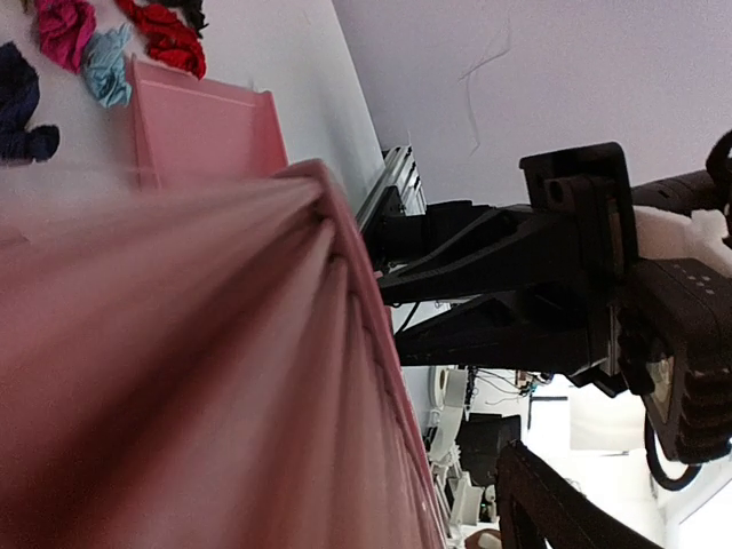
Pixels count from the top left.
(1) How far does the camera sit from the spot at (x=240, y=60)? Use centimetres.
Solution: Roughly 29.2 centimetres
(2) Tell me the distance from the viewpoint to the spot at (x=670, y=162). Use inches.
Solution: Roughly 17.9 inches
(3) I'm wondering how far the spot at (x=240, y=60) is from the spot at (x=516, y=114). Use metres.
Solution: Roughly 0.403 metres
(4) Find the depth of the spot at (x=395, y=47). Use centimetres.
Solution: Roughly 50.1 centimetres
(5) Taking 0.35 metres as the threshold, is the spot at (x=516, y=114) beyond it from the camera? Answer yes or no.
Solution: Yes
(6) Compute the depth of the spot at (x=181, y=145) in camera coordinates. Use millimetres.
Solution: Roughly 239 millimetres
